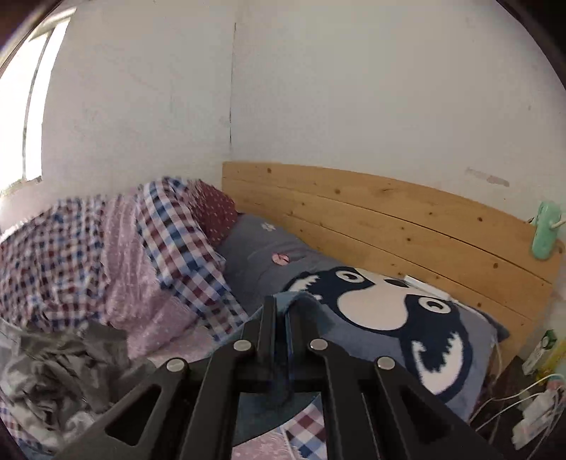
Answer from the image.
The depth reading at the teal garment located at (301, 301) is 114 millimetres.
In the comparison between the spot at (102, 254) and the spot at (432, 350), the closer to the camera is the spot at (432, 350).
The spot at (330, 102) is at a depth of 613 millimetres.
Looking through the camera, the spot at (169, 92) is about 848 millimetres away.
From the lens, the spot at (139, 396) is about 46 millimetres away.
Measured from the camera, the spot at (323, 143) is 683 millimetres away.
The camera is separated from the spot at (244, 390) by 65 millimetres.
